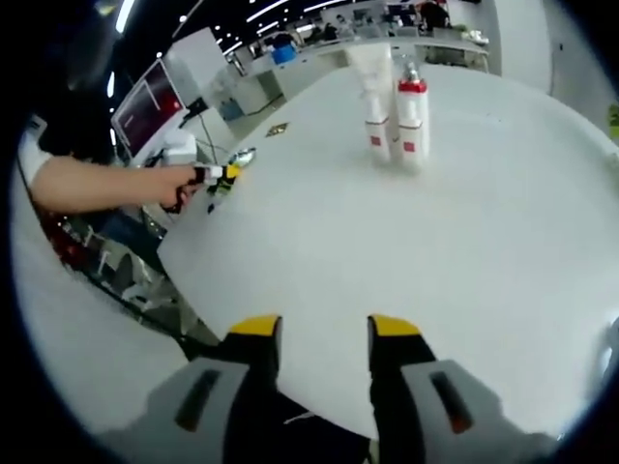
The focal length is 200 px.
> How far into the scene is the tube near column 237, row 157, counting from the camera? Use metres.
0.448 metres
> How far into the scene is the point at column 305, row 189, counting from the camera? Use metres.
0.329 metres
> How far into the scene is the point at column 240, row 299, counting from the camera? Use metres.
0.247 metres
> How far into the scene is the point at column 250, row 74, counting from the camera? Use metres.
2.647 metres
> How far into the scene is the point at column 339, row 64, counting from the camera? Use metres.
2.209 metres
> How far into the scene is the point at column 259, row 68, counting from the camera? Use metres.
2.472 metres
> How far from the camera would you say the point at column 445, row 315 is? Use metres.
0.162 metres
